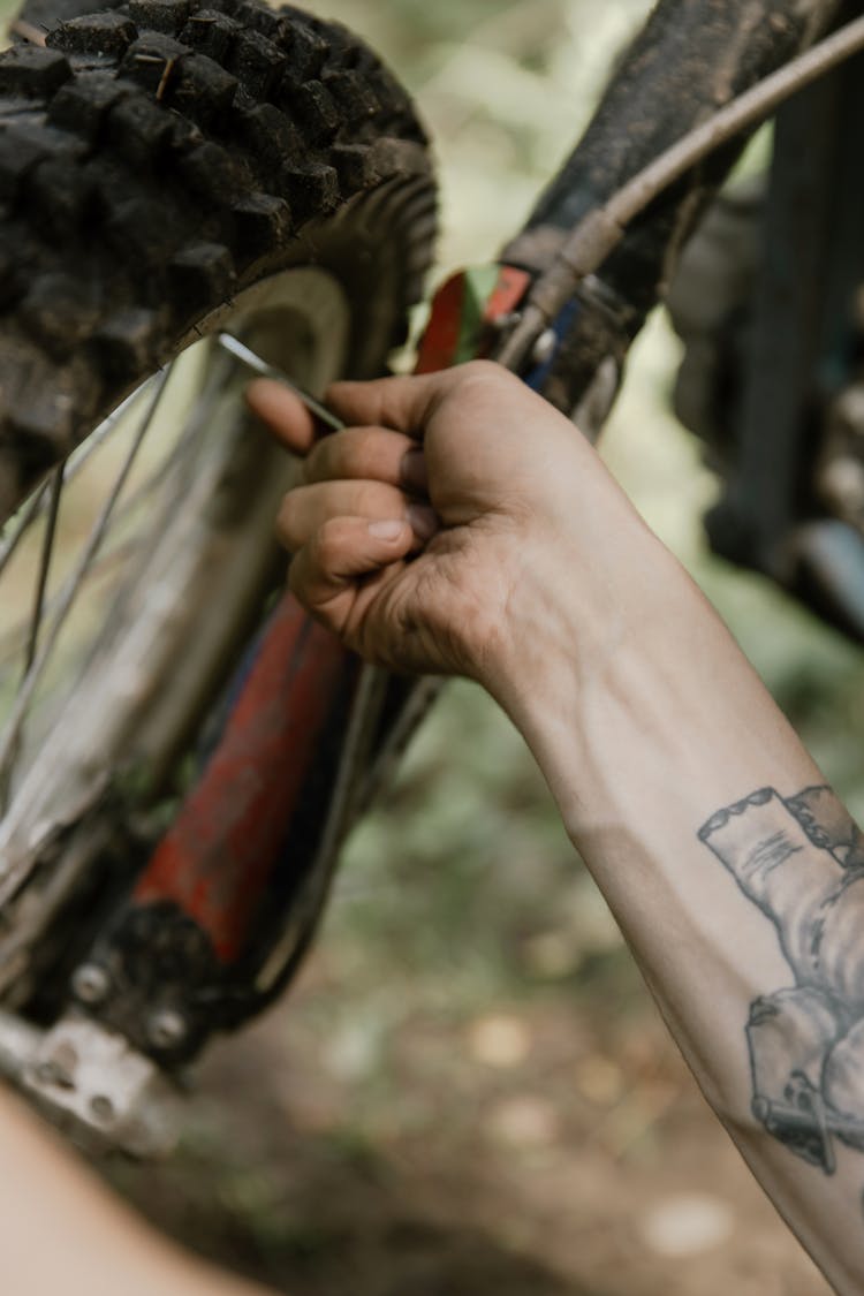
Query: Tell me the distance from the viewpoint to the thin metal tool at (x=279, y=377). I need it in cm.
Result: 68.3 centimeters
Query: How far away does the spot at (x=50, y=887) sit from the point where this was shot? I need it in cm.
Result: 74.7 centimeters
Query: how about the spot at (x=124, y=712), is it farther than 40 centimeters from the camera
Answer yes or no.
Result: Yes
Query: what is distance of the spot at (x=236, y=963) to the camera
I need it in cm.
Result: 73.2 centimeters
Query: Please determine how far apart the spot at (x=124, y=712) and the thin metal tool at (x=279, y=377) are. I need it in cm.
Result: 16.5 centimeters
